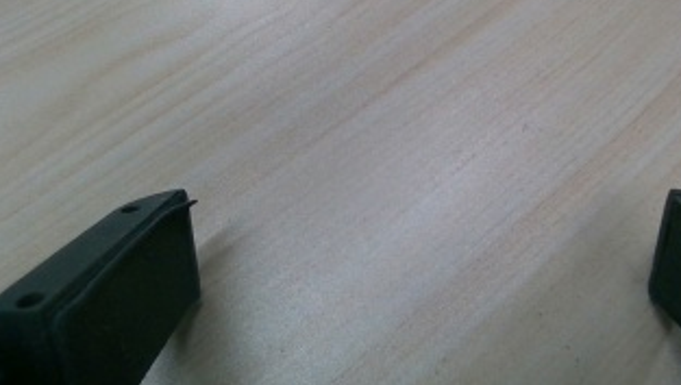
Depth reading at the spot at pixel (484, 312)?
roughly 98mm
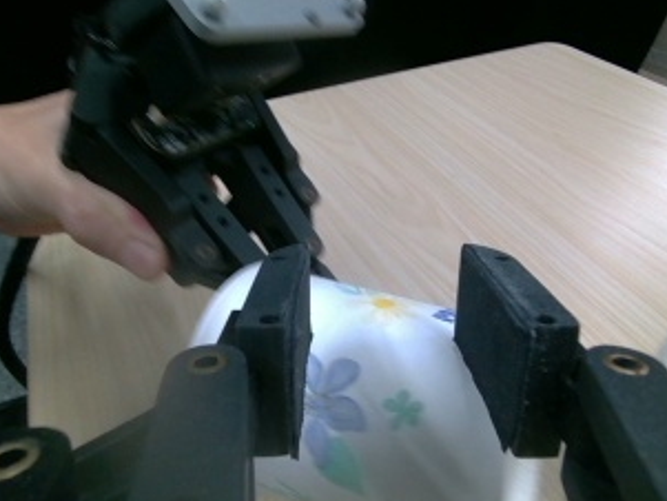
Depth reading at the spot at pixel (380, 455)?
roughly 102mm
